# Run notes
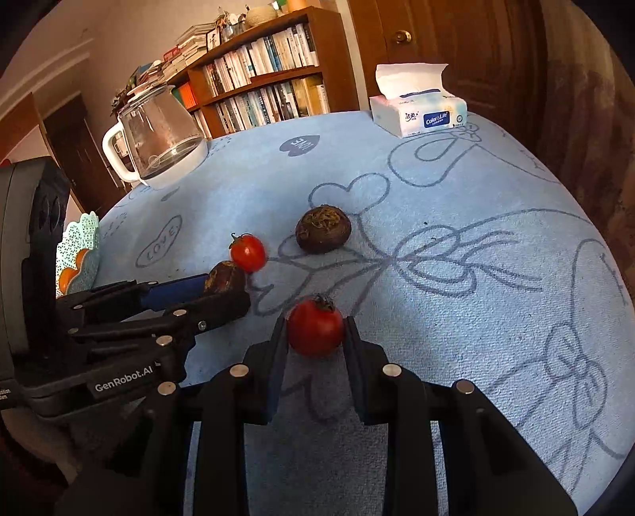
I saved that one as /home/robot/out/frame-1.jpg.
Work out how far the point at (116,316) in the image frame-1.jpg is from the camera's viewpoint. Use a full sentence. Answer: The point at (116,316) in the image frame-1.jpg is at a depth of 123 millimeters.
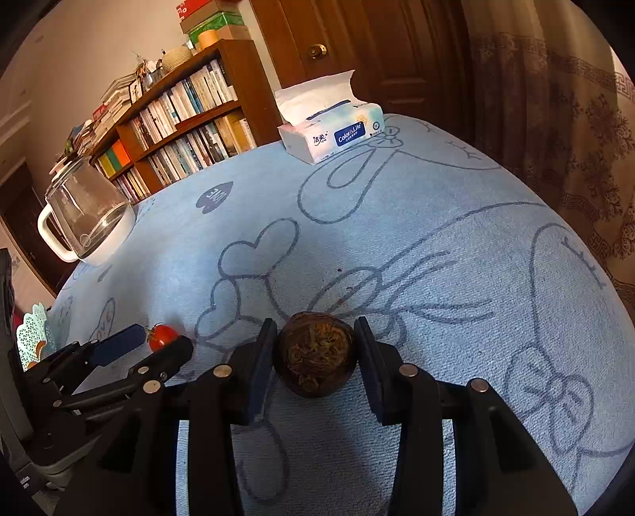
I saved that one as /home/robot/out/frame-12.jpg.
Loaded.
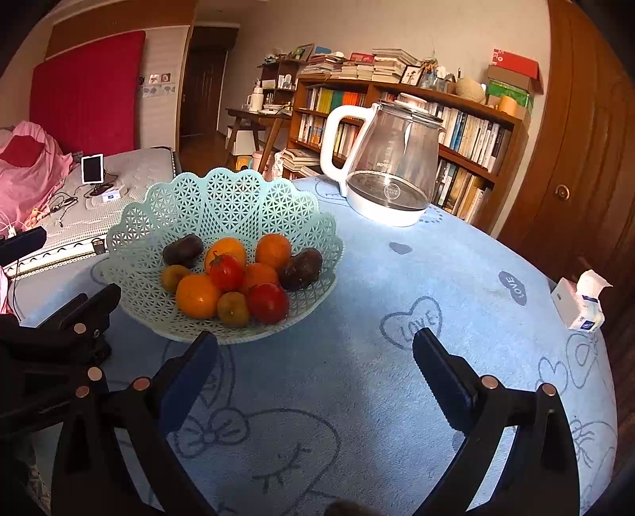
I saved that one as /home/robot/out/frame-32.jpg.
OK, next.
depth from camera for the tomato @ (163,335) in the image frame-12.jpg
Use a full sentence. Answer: The camera is separated from the tomato @ (163,335) in the image frame-12.jpg by 140 millimeters.
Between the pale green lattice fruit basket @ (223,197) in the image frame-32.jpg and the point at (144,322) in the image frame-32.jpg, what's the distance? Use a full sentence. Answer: In the real scene, the pale green lattice fruit basket @ (223,197) in the image frame-32.jpg and the point at (144,322) in the image frame-32.jpg are separated by 186 millimeters, point to point.
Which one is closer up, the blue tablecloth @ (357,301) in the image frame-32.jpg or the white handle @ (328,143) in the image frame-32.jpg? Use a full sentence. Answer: When the blue tablecloth @ (357,301) in the image frame-32.jpg and the white handle @ (328,143) in the image frame-32.jpg are compared by distance to the camera, the closer is the blue tablecloth.
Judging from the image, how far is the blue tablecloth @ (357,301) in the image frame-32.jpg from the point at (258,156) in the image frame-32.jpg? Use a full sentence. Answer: As the crow flies, the blue tablecloth @ (357,301) in the image frame-32.jpg to the point at (258,156) in the image frame-32.jpg is 2300 millimeters.
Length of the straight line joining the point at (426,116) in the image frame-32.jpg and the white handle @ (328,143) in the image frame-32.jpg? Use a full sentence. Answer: A straight line from the point at (426,116) in the image frame-32.jpg to the white handle @ (328,143) in the image frame-32.jpg would be 160 millimeters long.
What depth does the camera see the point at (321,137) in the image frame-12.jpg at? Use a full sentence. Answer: From the look of it, the point at (321,137) in the image frame-12.jpg is 273 millimeters from the camera.
